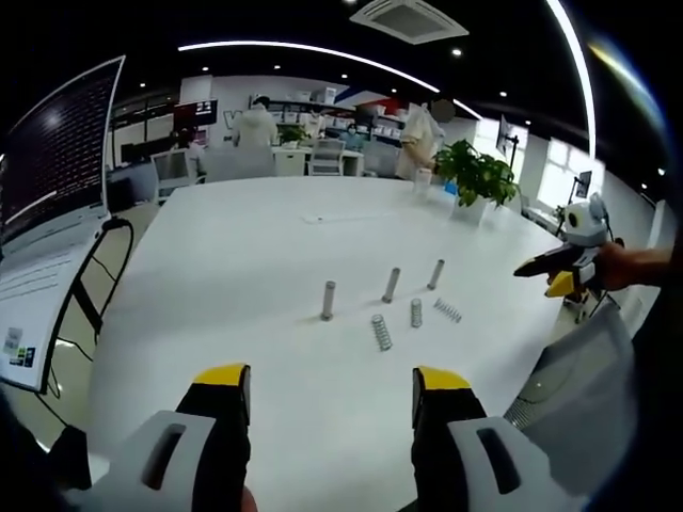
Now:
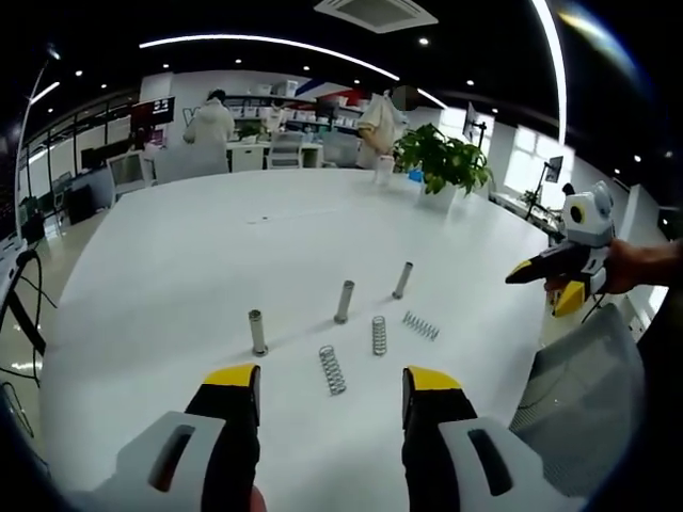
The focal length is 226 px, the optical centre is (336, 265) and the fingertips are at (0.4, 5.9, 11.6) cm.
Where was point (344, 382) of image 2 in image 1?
[389, 343]
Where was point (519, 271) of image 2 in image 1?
[525, 266]
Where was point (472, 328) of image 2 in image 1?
[490, 316]
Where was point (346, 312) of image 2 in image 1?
[392, 293]
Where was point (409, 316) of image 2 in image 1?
[439, 302]
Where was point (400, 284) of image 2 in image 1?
[434, 277]
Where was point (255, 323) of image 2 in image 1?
[326, 293]
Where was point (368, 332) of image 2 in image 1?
[408, 310]
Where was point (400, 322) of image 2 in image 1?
[432, 306]
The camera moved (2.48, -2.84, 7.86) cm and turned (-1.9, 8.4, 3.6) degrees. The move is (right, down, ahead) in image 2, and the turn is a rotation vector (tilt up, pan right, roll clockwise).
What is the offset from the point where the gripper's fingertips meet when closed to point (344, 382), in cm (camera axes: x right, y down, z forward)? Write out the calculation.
Same point in image 1: (389, 343)
Lens distortion: too large to triangulate
Estimated depth: about 20.4 cm
Right of the camera: about 0.8 cm
Down from the camera: about 11.6 cm
Offset = (right, down, depth) - fingertips = (0.8, 11.6, 20.4) - (0.4, 5.9, 11.6) = (0.4, 5.7, 8.8) cm
If I closed now, would that point be between the fingertips? no
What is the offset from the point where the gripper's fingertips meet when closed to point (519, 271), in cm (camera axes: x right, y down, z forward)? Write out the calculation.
Same point in image 1: (525, 266)
Lens distortion: too large to triangulate
Estimated depth: about 20.2 cm
Right of the camera: about 21.5 cm
Down from the camera: about 0.7 cm
Offset = (right, down, depth) - fingertips = (21.5, 0.7, 20.2) - (0.4, 5.9, 11.6) = (21.1, -5.2, 8.6) cm
If I closed now, would that point be between the fingertips? no
